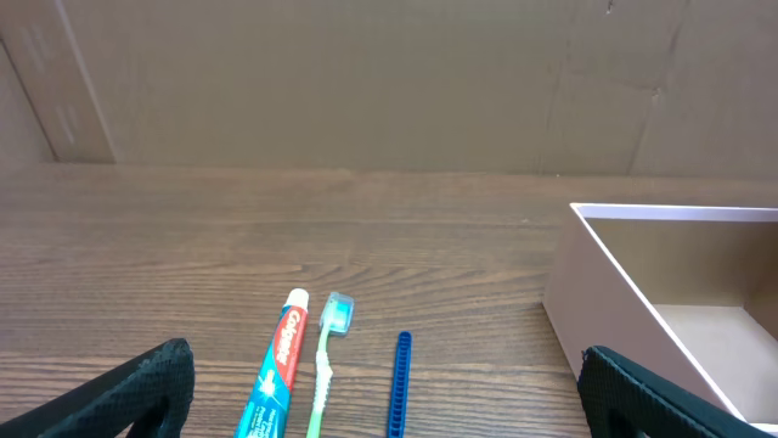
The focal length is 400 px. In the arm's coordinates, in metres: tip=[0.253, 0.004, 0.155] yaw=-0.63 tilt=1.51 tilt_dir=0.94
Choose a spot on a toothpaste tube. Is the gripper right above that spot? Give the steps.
Toothpaste tube: pixel (263, 420)
Where the gripper would land: below the picture
Offset right in the picture ≈ -0.073 m
Offset up in the picture ≈ 0.083 m
Picture right, in the arm's axes = (cos(yaw), sin(yaw)) = (cos(-0.63), sin(-0.63)) = (0.808, -0.589)
Picture up, in the arm's axes = (-sin(yaw), cos(yaw)) = (0.589, 0.808)
Move = offset right · picture right + offset up · picture up = -0.073 · (0.808, -0.589) + 0.083 · (0.589, 0.808) = (-0.010, 0.110) m
Goal = tip + move = (0.253, 0.004) + (-0.010, 0.110) = (0.243, 0.114) m
Length of the move = √((-0.010)² + 0.110²) = 0.110 m
Lined up (within 0.02 m)? 0.110 ≥ 0.02, so no
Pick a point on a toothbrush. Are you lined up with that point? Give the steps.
Toothbrush: pixel (338, 308)
Where the gripper would land: below the picture
Offset right in the picture ≈ -0.038 m
Offset up in the picture ≈ 0.186 m
Picture right, in the arm's axes = (cos(yaw), sin(yaw)) = (cos(-0.63), sin(-0.63)) = (0.808, -0.589)
Picture up, in the arm's axes = (-sin(yaw), cos(yaw)) = (0.589, 0.808)
Move = offset right · picture right + offset up · picture up = -0.038 · (0.808, -0.589) + 0.186 · (0.589, 0.808) = (0.079, 0.173) m
Goal = tip + move = (0.253, 0.004) + (0.079, 0.173) = (0.332, 0.177) m
Length of the move = √(0.079² + 0.173²) = 0.190 m
Lined up (within 0.02 m)? 0.190 ≥ 0.02, so no
